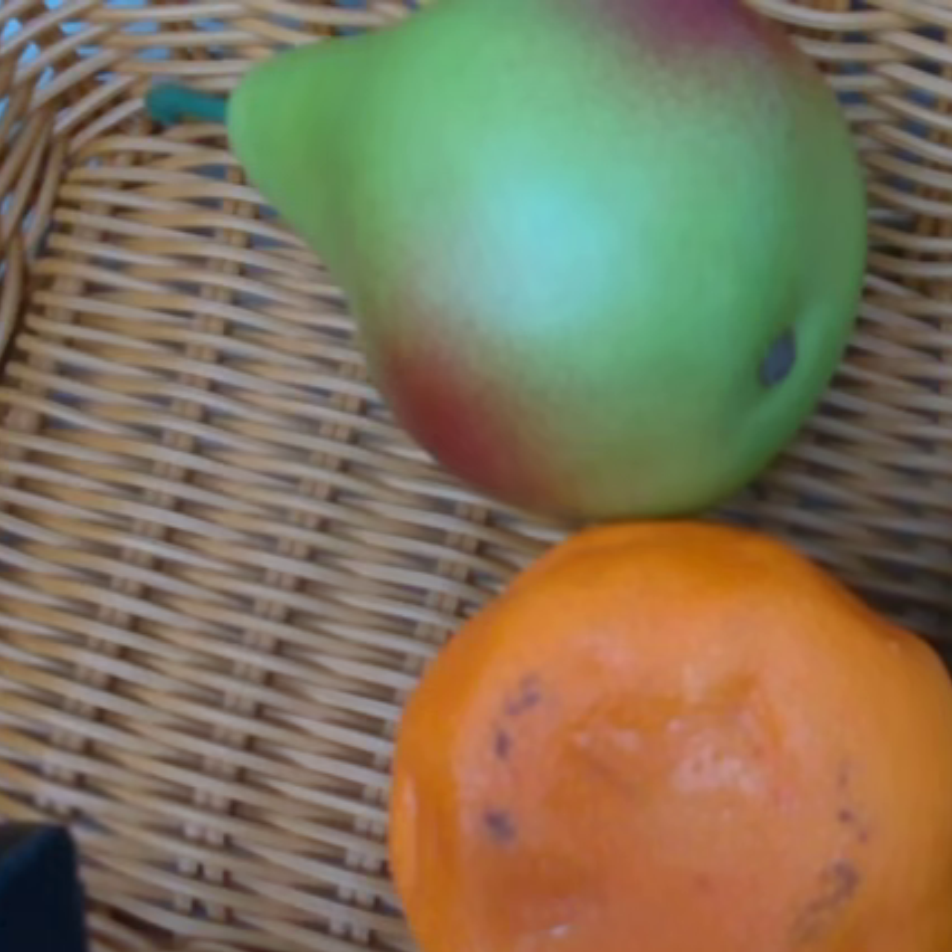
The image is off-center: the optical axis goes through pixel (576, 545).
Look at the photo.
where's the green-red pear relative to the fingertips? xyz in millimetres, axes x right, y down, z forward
(-5, -62, 23)
